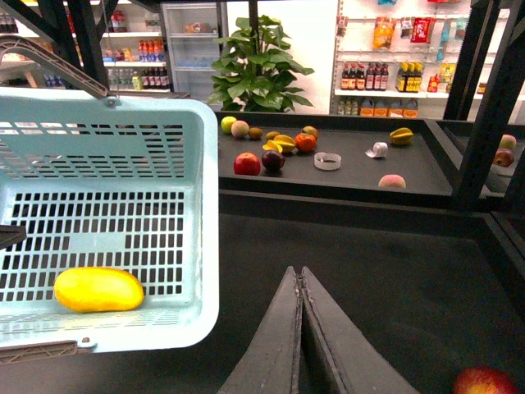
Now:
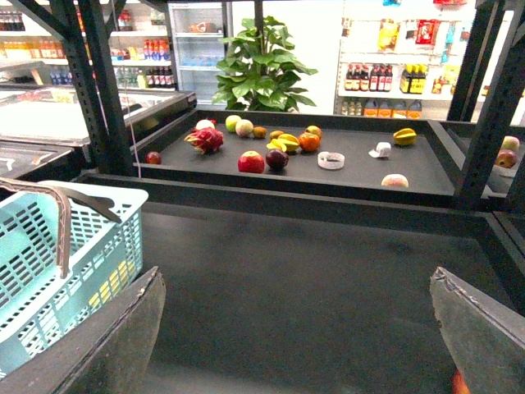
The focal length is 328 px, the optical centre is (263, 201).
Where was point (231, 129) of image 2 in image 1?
[227, 130]
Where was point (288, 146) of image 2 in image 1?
[284, 147]
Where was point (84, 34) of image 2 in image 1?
[74, 35]
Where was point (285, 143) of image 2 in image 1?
[281, 144]
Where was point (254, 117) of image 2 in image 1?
[250, 118]
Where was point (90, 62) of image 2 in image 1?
[81, 64]
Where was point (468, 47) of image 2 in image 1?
[464, 45]
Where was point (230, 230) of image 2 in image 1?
[226, 233]
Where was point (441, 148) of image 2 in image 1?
[438, 148]
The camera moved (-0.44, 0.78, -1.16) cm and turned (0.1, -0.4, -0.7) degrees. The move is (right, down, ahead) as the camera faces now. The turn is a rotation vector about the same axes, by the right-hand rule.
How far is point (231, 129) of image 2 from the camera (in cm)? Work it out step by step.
In image 1: (227, 130)
Lens distortion: small
Corrected for the turn = (227, 130) rotated by (-0.1, 0.4, 0.7) degrees = (230, 130)
Shift in x = 230 - 231 = -1 px, too small to triangulate
Depth ≈ 151.6 cm
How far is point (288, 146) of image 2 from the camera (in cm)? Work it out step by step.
In image 1: (284, 147)
Lens distortion: small
Corrected for the turn = (284, 147) rotated by (-0.1, 0.4, 0.7) degrees = (287, 148)
Shift in y = 148 - 146 = 2 px, too small to triangulate
Depth ≈ 129.6 cm
